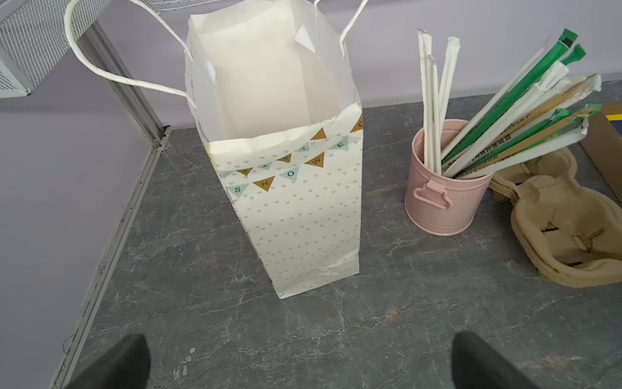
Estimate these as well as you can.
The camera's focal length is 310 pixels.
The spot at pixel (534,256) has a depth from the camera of 0.35 metres.
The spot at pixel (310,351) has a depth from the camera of 0.38 metres.
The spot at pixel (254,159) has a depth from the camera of 0.22 metres.
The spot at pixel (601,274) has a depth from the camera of 0.32 metres.
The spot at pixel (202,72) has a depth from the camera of 0.30 metres.
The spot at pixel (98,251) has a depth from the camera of 0.53 metres.
